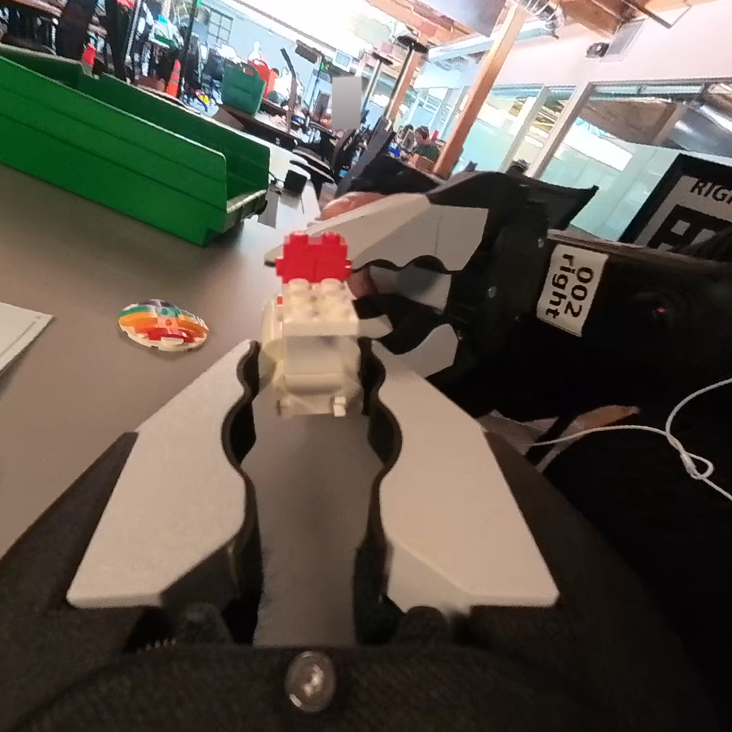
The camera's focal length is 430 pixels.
Compare the depth of the red brick at (x=313, y=258) and the green bin at (x=115, y=141). Which is farther?
I'd go with the green bin.
The spot at (x=312, y=441) and the grey table at (x=70, y=263): which one is nearer to the camera?
Closer: the spot at (x=312, y=441)
Which lies at the greater depth: the white lego assembly at (x=317, y=346) or the spot at (x=393, y=540)?
The white lego assembly at (x=317, y=346), I'd say.
Which is farther away in this picture, the spot at (x=648, y=126) or the spot at (x=378, y=501)?
The spot at (x=648, y=126) is the more distant one.
Distance, the red brick at (x=313, y=258) to the green bin at (x=115, y=141) in inches?
17.2 inches
